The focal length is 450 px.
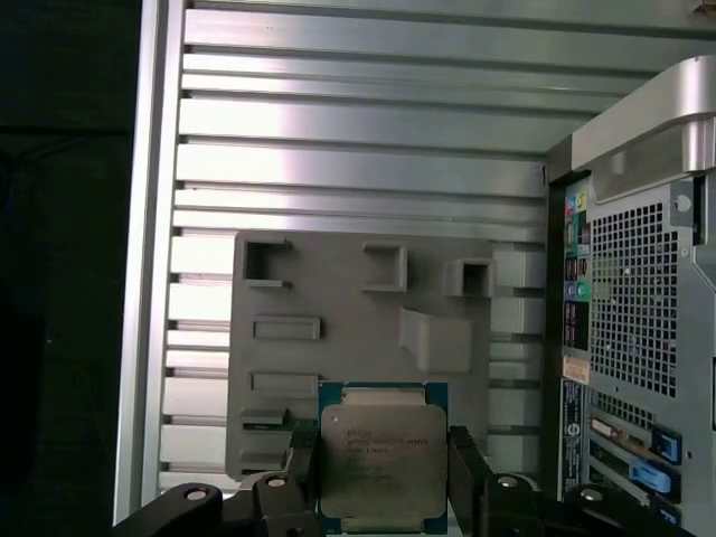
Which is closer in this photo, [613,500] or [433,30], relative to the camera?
[613,500]

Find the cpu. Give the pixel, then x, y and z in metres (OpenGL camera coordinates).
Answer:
(382, 461), at (0.009, -0.063, -0.149)

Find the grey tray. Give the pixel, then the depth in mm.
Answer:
(336, 286), 374 mm

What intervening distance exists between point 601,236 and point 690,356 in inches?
4.37

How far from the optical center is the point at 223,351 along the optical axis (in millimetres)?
378

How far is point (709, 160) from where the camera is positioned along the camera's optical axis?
22.2 cm

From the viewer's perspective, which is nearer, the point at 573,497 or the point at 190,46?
the point at 573,497

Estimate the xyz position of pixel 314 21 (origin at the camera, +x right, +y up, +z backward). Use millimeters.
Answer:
(-36, 221, -387)

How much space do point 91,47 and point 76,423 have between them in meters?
1.024

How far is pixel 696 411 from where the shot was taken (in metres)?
0.225

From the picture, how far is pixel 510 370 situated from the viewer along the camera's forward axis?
0.384 m

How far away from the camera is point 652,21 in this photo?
1.296 feet

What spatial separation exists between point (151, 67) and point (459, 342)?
13.66 inches

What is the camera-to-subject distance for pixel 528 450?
0.382 meters

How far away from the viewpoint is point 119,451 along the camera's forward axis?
37.3 centimetres

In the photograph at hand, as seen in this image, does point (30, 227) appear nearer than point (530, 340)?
No

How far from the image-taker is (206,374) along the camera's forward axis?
0.377 meters

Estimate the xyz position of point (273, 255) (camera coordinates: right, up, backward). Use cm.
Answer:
(-6.9, 1.5, -37.4)

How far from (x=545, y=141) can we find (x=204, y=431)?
388mm
